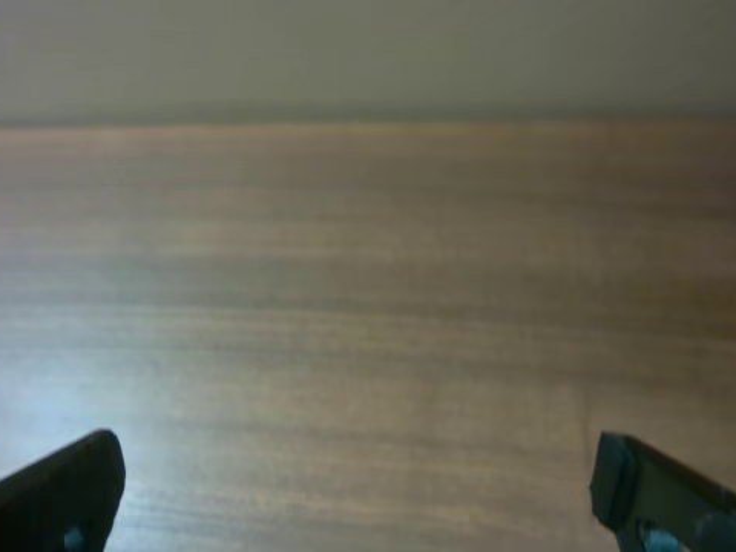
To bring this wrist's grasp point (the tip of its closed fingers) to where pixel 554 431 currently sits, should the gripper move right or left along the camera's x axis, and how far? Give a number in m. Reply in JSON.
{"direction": "right", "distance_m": 0.127}

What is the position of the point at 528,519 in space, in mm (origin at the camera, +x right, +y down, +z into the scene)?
(100, 151, 308)

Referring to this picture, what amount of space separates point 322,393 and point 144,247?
226mm

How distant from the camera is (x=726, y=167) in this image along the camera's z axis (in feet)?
1.498

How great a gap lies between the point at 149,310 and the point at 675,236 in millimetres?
448

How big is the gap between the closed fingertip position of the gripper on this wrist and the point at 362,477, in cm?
25.4

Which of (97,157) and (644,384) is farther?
(97,157)

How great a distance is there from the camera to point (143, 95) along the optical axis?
0.540 m

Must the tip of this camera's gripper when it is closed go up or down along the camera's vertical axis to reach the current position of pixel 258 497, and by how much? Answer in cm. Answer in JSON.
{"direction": "down", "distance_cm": 11.2}

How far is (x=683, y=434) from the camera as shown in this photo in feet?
1.079

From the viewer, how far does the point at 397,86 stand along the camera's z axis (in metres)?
0.507

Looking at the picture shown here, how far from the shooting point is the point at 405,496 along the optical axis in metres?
0.321

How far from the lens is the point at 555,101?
1.664ft

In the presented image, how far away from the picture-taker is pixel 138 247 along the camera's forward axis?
45.8 cm

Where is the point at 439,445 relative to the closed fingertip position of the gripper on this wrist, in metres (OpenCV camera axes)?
(0.049, 0.080, 0.243)

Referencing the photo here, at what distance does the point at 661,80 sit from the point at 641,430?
0.343 meters

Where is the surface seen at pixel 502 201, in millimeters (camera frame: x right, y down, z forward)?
(123, -68, 455)

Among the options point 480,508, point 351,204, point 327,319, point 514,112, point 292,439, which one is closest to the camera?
point 480,508

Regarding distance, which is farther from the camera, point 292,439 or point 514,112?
point 514,112

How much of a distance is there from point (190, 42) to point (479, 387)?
0.420 m

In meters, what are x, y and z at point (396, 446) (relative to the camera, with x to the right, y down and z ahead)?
(0.019, 0.117, 0.339)

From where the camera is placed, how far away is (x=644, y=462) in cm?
8.3

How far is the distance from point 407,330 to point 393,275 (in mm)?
53

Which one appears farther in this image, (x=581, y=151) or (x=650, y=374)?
(x=581, y=151)

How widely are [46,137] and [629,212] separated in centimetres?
62.1

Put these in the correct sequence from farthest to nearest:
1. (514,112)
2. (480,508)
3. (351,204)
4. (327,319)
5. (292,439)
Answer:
1. (514,112)
2. (351,204)
3. (327,319)
4. (292,439)
5. (480,508)

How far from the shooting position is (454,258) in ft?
1.389
